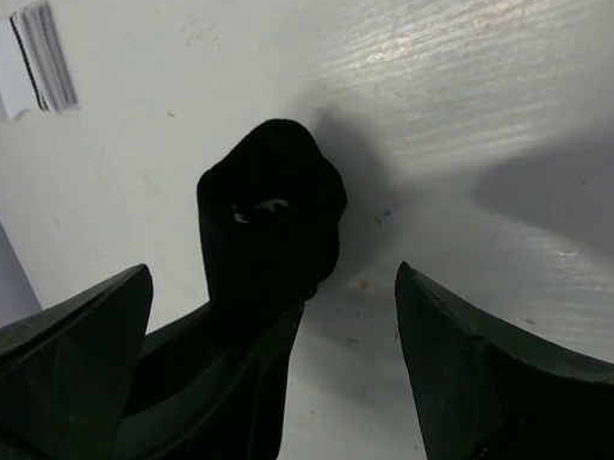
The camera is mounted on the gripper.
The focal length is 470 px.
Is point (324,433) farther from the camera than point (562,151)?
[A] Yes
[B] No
A
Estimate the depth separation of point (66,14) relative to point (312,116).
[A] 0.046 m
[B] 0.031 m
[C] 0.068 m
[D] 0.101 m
D
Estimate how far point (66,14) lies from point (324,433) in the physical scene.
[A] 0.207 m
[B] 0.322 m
B
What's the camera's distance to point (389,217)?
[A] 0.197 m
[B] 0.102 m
A
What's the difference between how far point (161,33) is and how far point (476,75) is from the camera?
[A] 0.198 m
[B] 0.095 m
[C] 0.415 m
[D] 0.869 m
B
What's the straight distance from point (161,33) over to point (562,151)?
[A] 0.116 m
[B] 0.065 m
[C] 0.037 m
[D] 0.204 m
D
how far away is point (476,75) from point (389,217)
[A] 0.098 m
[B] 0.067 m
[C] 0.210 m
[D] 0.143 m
B
